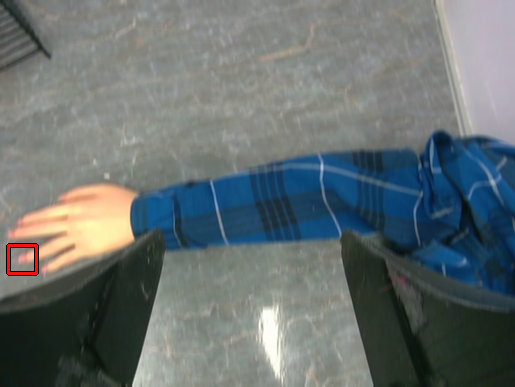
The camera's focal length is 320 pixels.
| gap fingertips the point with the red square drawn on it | 35.6 cm |
